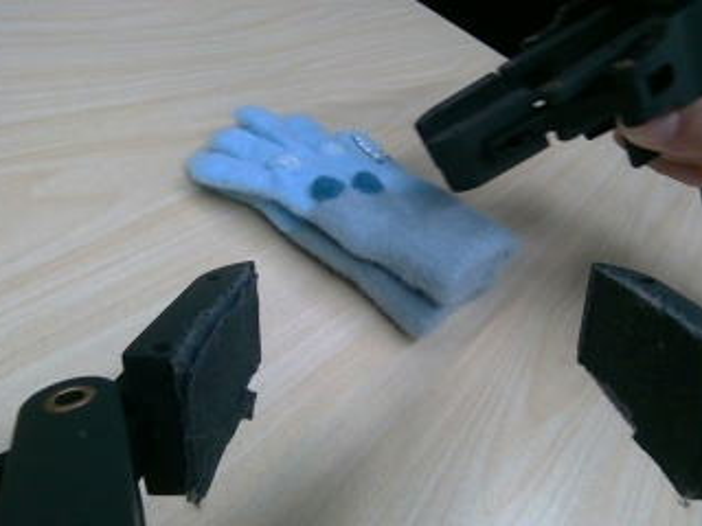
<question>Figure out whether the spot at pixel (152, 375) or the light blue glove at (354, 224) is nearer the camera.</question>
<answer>spot at pixel (152, 375)</answer>
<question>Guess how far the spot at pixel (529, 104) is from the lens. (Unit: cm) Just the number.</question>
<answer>15.9</answer>
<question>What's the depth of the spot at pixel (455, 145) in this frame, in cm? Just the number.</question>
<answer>16.6</answer>
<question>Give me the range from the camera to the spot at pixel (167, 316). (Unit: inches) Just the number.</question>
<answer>3.0</answer>
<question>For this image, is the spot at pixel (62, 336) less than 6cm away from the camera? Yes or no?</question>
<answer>no</answer>
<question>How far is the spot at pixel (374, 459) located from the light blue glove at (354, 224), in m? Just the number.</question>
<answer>0.081</answer>
